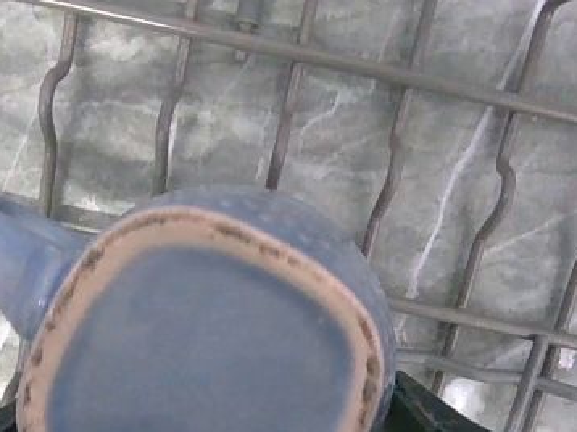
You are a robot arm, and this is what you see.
distance camera to the upright blue-grey mug: 90 millimetres
sideways alignment to the upright blue-grey mug: left: 5 millimetres
